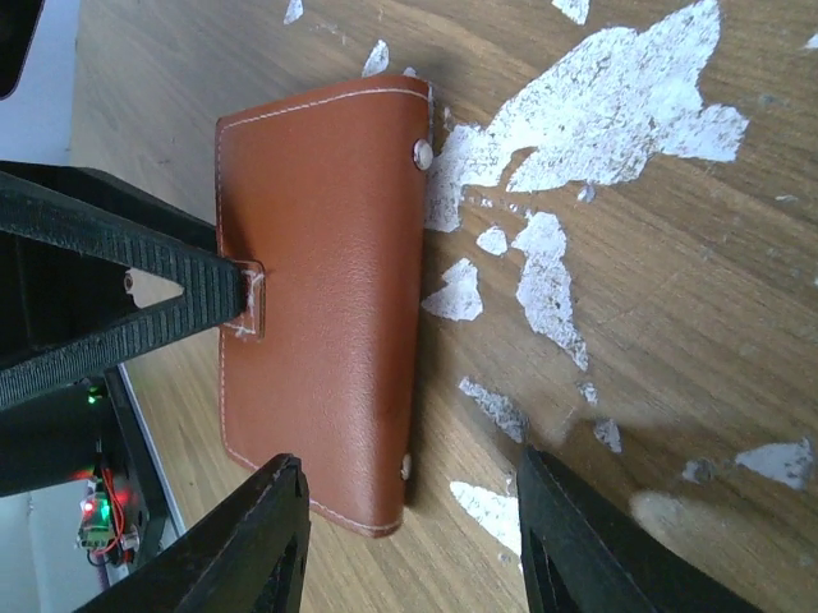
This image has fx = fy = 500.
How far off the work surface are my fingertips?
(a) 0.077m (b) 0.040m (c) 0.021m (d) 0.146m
c
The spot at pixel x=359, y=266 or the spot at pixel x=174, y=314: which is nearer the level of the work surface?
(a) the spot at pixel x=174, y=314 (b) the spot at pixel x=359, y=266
b
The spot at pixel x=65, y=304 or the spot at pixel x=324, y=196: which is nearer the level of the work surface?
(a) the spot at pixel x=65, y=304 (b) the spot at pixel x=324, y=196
b
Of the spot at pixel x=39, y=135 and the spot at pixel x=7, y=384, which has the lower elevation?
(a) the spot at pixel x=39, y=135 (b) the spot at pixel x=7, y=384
a
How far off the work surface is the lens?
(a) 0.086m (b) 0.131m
a
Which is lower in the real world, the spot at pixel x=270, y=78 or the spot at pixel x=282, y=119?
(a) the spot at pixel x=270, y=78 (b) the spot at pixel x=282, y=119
a
